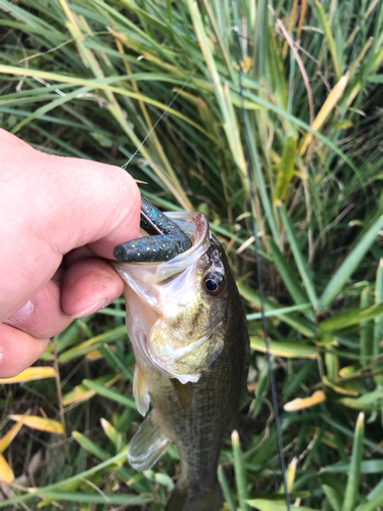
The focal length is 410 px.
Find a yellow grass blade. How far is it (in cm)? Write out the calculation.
Position in the image: (325, 110)
Edges: (299, 153), (347, 74)
Span in the image = √((347 - 299)² + (153 - 74)²) = 92 px
Physical span ≈ 9.3 cm
Depth = focal length × physical span / span in the image = 410 × 9.3 / 92 = 41.4 cm
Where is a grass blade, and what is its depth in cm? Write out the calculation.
Position in the image: (298, 258)
Edges: (280, 204), (316, 309)
Span in the image = √((316 - 280)² + (309 - 204)²) = 111 px
Physical span ≈ 11.3 cm
Depth = focal length × physical span / span in the image = 410 × 11.3 / 111 = 41.7 cm
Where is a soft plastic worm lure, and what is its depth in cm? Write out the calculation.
Position in the image: (156, 239)
Edges: (115, 258), (178, 226)
Span in the image = √((178 - 115)² + (258 - 226)²) = 71 px
Physical span ≈ 4.2 cm
Depth = focal length × physical span / span in the image = 410 × 4.2 / 71 = 24.3 cm
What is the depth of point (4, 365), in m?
0.304
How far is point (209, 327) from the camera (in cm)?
29.7
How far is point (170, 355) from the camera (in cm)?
29.7
